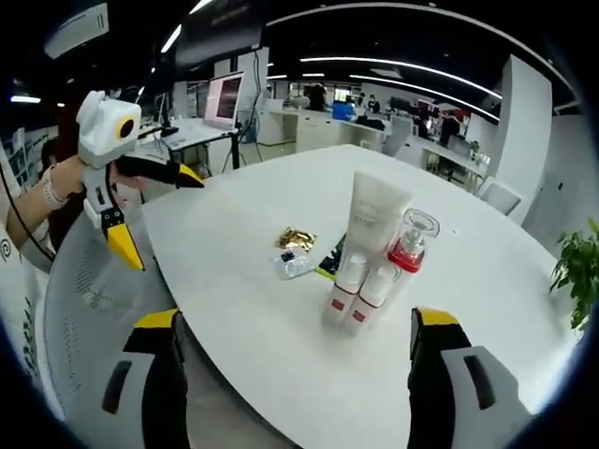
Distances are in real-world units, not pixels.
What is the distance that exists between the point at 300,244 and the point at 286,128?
3778 mm

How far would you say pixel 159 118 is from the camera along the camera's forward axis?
0.999 metres

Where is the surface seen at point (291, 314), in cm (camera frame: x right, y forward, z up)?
(-0.7, 25.5, -12.4)

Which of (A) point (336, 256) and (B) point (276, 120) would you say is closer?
(A) point (336, 256)

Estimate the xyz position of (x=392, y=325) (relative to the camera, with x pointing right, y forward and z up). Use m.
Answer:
(0.139, 0.237, -0.146)

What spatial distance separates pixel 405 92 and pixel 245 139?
4513mm

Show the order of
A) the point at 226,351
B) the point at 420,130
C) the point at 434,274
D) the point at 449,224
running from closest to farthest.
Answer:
the point at 226,351, the point at 434,274, the point at 449,224, the point at 420,130

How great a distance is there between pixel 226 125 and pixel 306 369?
78.5cm

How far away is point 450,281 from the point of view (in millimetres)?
299

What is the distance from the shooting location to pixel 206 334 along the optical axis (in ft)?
0.706

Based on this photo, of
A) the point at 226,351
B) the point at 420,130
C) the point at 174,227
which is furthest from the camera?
the point at 420,130

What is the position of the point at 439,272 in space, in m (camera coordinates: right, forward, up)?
(0.291, 0.320, -0.097)

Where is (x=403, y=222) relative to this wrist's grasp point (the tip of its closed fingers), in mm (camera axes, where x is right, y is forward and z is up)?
(91, 42, 58)

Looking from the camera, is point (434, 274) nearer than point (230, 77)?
Yes

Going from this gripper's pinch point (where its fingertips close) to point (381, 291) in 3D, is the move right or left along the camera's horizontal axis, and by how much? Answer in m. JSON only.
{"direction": "right", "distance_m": 0.071}

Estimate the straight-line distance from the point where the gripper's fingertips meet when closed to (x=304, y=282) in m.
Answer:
0.177

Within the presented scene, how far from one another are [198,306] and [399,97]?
6059mm

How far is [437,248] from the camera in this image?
381mm

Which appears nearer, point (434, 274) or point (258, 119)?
point (434, 274)

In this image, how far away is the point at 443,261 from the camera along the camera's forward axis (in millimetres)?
345

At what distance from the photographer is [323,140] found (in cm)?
264.0

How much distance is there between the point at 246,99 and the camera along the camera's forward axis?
11.648 feet

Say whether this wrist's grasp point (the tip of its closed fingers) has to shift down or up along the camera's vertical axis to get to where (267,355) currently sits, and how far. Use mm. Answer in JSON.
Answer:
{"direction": "down", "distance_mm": 104}

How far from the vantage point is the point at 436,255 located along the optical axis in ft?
1.181

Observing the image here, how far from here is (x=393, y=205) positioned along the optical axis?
17.0 cm

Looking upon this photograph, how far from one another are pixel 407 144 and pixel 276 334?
2336 millimetres

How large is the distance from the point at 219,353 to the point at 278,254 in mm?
197
